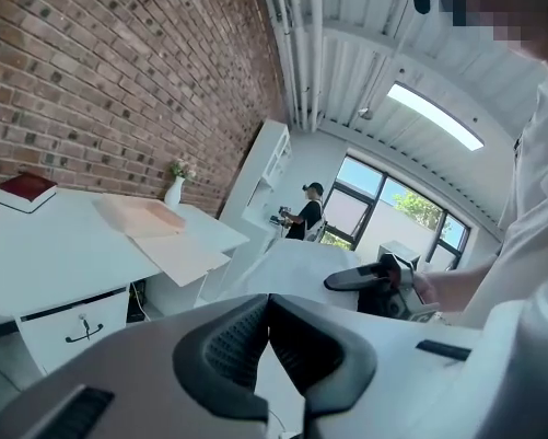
| depth to point 148,292 | 3.5 feet |
| depth to point 340,141 | 10.4 feet |
| depth to point 260,311 | 0.3 feet |
| depth to point 384,203 | 11.2 feet |
| depth to point 314,160 | 10.5 feet |
| depth to point 191,217 | 3.6 feet |
| d(point 199,177, point 314,160) | 8.2 feet |
